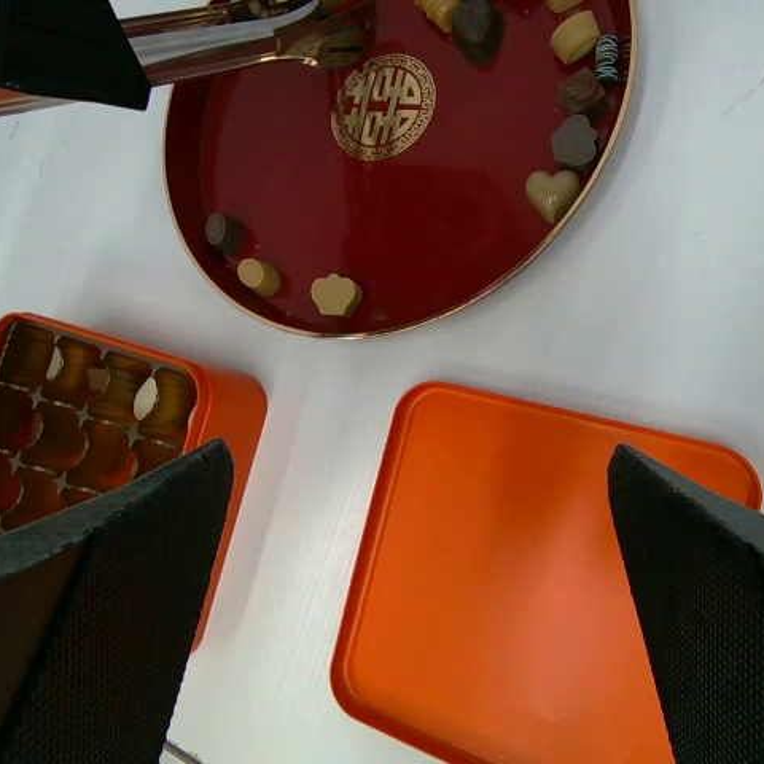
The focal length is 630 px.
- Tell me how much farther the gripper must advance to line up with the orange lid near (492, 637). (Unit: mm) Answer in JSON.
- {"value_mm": 22}
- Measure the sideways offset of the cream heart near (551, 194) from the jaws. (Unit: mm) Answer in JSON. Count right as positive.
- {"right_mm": 66}
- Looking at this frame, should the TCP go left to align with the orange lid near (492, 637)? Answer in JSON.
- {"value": false}
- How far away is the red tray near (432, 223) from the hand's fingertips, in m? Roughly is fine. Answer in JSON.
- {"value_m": 0.24}
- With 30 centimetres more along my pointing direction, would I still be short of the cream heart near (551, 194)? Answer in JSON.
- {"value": false}
